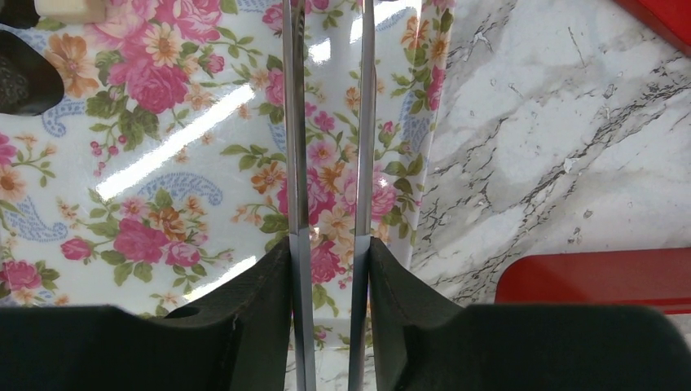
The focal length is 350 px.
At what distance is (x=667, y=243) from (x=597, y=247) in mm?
52

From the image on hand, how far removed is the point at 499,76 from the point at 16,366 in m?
0.202

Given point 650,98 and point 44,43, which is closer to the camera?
point 44,43

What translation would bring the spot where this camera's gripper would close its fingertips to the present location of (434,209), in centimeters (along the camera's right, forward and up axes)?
(5.6, 5.1, 1.3)

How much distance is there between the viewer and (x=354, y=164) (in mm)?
182

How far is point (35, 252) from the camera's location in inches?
6.83

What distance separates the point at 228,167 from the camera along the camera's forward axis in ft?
0.571

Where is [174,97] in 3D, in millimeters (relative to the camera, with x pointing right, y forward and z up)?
(-80, 161, 47)

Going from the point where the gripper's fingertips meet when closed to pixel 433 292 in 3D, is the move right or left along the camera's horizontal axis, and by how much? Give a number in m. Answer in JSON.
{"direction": "right", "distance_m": 0.028}

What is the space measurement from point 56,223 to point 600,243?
30.9cm

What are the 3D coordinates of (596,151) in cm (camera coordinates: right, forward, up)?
(14.4, 20.3, 2.8)

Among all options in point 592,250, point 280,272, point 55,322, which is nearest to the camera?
point 55,322

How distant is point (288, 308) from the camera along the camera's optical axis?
12.3cm

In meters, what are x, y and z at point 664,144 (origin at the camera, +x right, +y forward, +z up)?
(0.188, 0.208, 0.033)

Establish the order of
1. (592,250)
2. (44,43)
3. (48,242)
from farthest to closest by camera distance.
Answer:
(592,250) → (48,242) → (44,43)

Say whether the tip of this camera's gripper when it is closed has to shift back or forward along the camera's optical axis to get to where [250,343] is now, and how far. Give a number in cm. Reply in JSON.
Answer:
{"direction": "back", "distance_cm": 7.3}

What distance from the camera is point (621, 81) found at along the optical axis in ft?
0.631

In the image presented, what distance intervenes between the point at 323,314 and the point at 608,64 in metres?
0.210

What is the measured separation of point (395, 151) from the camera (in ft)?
0.603

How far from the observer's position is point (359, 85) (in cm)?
17.0

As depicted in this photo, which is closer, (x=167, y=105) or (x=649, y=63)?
(x=167, y=105)

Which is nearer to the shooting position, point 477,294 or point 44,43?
point 44,43

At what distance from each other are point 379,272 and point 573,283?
0.140 m

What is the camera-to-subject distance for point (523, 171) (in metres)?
0.201

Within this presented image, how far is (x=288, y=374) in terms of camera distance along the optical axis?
0.720 ft

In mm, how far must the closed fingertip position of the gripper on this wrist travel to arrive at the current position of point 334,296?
67

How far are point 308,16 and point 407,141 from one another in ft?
0.245
